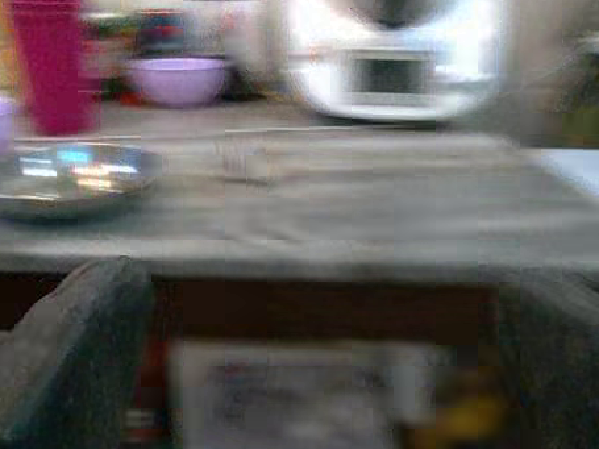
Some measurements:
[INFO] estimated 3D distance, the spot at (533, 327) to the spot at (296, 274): 26.9 centimeters
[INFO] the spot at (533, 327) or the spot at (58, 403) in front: the spot at (58, 403)
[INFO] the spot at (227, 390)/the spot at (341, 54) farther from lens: the spot at (227, 390)
